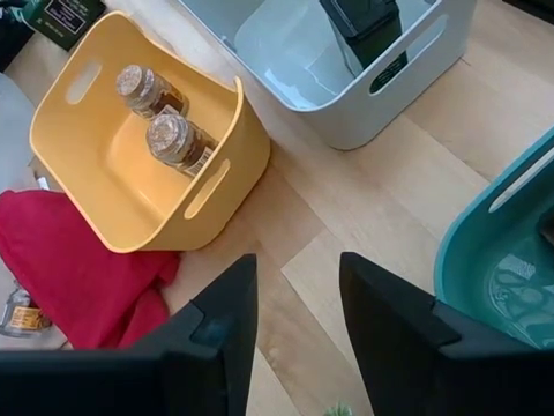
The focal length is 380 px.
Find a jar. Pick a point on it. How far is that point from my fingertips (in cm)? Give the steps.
Where the fingertips would meet: pixel (296, 271), depth ≈ 10.9 cm
Jar: pixel (152, 97), depth ≈ 32.7 cm
Ahead = object depth − fingertip depth = 32.7 − 10.9 = 21.8 cm
Right of the fingertips ≈ -10.4 cm
Down from the fingertips ≈ -11.4 cm
Distance = √(ahead² + right² + down²) = √(21.8² + (-10.4)² + (-11.4)²) = 26.7 cm
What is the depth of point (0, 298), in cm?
41.8
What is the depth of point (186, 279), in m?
0.316
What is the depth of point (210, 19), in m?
0.330
